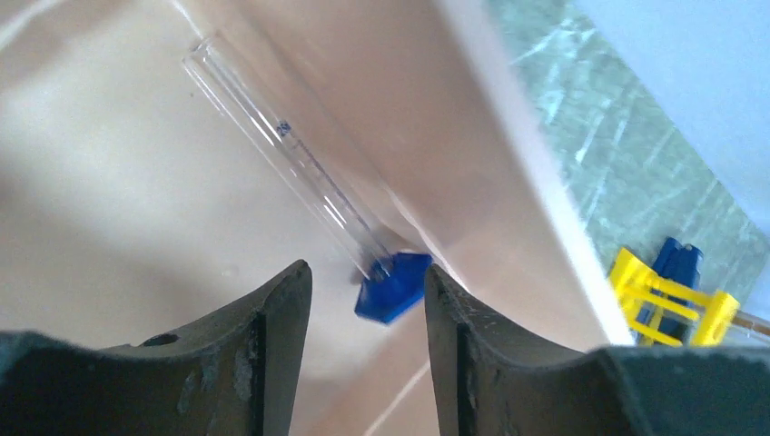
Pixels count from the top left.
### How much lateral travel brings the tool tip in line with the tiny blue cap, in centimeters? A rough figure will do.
right 1 cm

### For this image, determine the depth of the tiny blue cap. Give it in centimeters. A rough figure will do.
23 cm

